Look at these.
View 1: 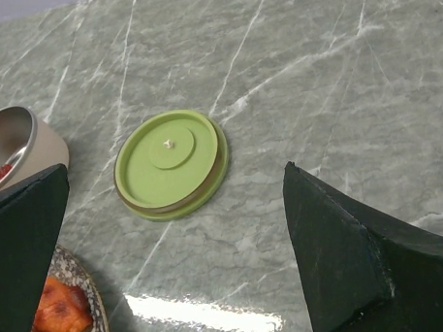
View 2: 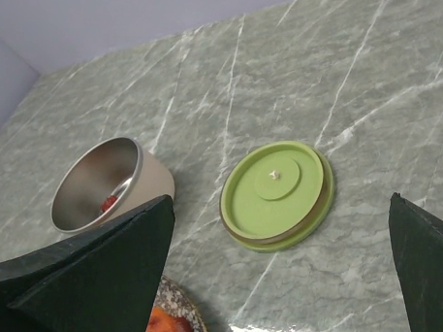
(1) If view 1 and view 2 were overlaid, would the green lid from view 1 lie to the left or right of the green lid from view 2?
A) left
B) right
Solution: A
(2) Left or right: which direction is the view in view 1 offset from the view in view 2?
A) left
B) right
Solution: B
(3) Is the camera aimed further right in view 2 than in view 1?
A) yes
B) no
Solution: B
